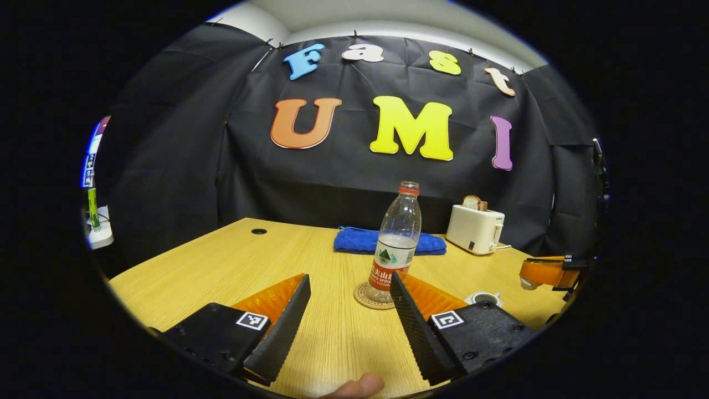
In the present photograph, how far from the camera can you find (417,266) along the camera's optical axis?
0.384 meters

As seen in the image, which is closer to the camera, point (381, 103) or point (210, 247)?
point (210, 247)

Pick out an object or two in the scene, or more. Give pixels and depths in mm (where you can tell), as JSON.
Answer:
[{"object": "water bottle", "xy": [396, 244]}, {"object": "white cup", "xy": [483, 298]}, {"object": "white toaster", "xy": [474, 229], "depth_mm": 458}, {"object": "blue cloth", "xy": [360, 241], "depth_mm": 484}, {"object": "tabletop", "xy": [232, 266], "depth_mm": 266}, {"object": "round coaster", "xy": [363, 299], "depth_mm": 241}]

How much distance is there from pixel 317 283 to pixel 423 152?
0.606m

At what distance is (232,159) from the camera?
59.1 centimetres

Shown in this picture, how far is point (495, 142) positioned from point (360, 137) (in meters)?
0.618

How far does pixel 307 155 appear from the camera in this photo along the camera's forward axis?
2.057ft

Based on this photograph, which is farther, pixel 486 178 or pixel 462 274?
pixel 486 178

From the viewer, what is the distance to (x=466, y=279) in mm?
305

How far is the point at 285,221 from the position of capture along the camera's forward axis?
0.656 metres

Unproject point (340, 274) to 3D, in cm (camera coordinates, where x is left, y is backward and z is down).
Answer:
(2.6, -32.8, 16.7)

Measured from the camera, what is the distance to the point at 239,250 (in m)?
0.340

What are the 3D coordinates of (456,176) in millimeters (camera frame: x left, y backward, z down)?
(-410, -606, -113)

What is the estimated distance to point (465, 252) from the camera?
47.0 cm

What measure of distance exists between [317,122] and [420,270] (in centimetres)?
67.3

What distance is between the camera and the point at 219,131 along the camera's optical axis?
51.0cm

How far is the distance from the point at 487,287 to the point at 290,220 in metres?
0.688

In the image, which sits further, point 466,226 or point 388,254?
point 466,226
